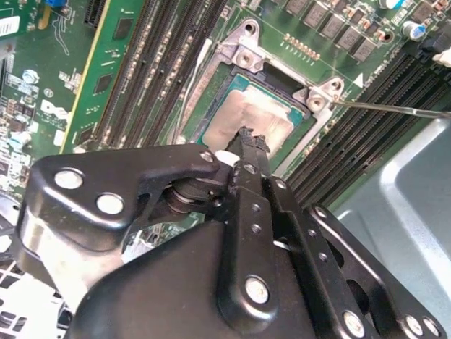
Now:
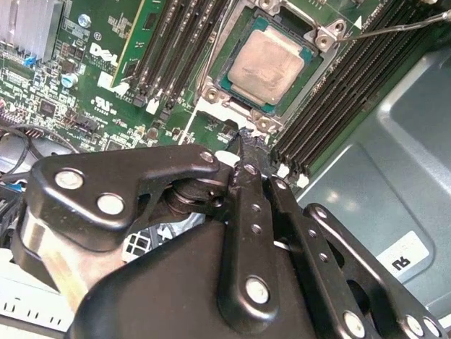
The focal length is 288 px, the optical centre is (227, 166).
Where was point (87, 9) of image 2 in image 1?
[32, 64]
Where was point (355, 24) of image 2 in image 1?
[354, 82]
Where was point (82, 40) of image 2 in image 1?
[30, 97]
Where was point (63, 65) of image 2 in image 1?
[11, 123]
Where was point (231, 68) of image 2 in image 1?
[207, 130]
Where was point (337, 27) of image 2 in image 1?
[333, 85]
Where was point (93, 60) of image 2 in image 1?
[46, 118]
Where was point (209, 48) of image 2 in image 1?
[180, 107]
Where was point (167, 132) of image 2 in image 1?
hidden
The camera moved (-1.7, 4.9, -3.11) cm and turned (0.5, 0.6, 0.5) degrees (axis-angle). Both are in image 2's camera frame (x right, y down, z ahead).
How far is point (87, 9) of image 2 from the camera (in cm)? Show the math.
In image 1: (32, 64)
Lens distortion: small
Without the rotation = (32, 64) rotated by (-0.5, -0.6, -0.5) degrees = (27, 68)
Disparity in x = 27 - 87 = -60 px
Pixels from centre = 27 - 227 = -200 px
Depth = (focal length * move right - pixels from centre * move ahead) / disparity = (288 * (-1.7) - (-200) * (-3.11)) / (-60) = (-489.6 - 622) / (-60) = -1111.6 / (-60) = 18.5 cm
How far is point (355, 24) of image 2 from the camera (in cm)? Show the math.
In image 1: (354, 82)
Lens distortion: small
Without the rotation = (354, 82) rotated by (-0.5, -0.6, -0.5) degrees = (349, 84)
Disparity in y = 84 - 24 = 60 px
Pixels from centre = 84 - 166 = -82 px
Depth = (focal length * move down - pixels from centre * move ahead) / disparity = (288 * 4.9 - (-82) * (-3.11)) / 60 = (1411.2 - 255.02) / 60 = 1156.18 / 60 = 19.3 cm
